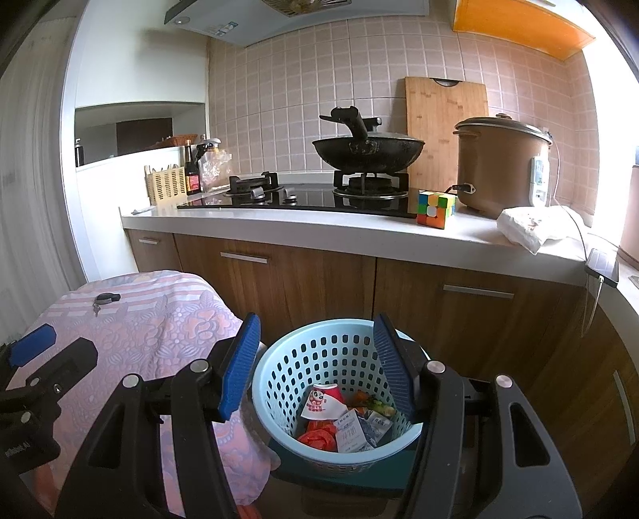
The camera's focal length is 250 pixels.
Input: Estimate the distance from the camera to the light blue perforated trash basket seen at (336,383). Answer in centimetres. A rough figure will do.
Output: 45 centimeters
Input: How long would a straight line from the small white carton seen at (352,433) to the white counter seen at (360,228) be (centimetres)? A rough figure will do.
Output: 35 centimeters
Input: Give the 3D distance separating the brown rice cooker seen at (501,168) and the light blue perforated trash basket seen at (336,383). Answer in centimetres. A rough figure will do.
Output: 58 centimeters
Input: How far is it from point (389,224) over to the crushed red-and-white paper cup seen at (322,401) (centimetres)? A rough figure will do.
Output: 36 centimeters
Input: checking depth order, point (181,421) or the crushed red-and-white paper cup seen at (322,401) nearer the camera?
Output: point (181,421)
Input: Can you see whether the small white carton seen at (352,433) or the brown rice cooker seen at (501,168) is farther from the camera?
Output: the brown rice cooker
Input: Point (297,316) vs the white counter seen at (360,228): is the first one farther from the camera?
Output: yes
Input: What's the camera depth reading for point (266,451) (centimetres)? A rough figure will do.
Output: 26 centimeters
